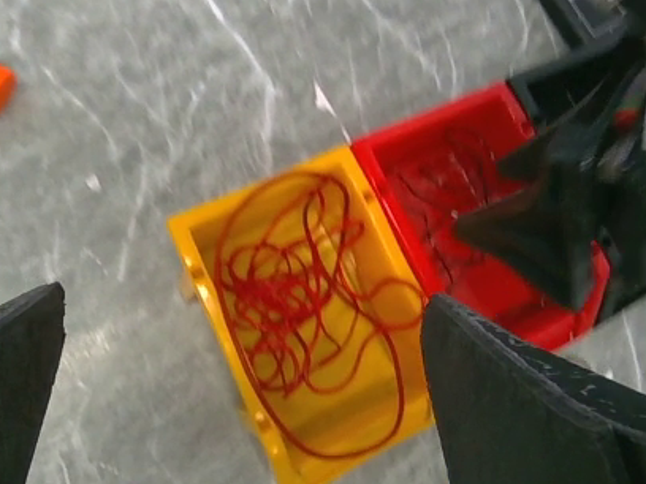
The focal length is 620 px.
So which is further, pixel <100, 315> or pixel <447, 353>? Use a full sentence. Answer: For pixel <100, 315> versus pixel <447, 353>, the deeper object is pixel <100, 315>.
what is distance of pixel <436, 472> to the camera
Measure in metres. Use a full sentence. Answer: Pixel <436, 472> lies at roughly 0.428 m from the camera.
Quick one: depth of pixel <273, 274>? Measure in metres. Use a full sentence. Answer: In camera coordinates, pixel <273, 274> has a depth of 0.415 m.
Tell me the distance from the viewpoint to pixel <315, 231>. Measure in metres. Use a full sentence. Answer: Pixel <315, 231> sits 0.423 m from the camera.
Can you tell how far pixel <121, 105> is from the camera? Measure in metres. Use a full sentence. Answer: The distance from the camera to pixel <121, 105> is 0.422 m.
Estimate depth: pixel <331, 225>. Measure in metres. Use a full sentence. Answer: The distance from the camera to pixel <331, 225> is 0.415 m.
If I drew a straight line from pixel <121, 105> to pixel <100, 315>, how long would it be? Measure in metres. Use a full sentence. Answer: The distance separating pixel <121, 105> and pixel <100, 315> is roughly 0.147 m.
